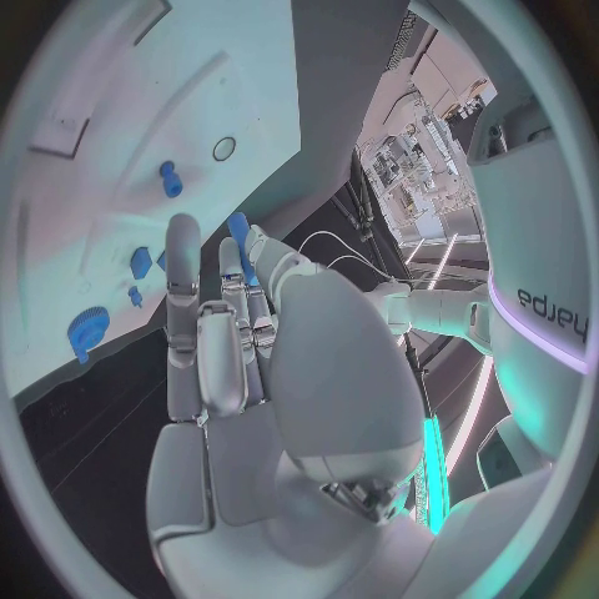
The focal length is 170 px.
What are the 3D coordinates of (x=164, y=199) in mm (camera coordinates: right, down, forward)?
(-112, -70, 112)

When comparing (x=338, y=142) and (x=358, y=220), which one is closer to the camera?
(x=338, y=142)

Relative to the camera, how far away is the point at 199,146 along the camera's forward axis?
0.323ft

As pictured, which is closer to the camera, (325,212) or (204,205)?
(204,205)

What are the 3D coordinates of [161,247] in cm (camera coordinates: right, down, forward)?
(-14.9, -4.7, 15.4)

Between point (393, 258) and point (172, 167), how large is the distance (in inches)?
65.92

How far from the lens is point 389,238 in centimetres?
140.8

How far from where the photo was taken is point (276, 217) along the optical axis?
1.318 ft

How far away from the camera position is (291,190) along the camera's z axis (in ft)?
1.027

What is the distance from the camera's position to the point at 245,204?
0.772ft

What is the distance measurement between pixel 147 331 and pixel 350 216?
74.0 cm

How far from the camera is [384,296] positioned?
1.352 feet

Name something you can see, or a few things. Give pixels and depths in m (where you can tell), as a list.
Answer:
- board [100, 125]
- blue peg [170, 181]: 0.090 m
- blue block [140, 261]

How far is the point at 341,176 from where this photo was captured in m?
0.466

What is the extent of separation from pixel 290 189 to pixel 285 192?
0.012m

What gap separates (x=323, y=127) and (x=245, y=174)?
12.8cm

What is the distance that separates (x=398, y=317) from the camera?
0.400 meters

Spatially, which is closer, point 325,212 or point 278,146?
point 278,146
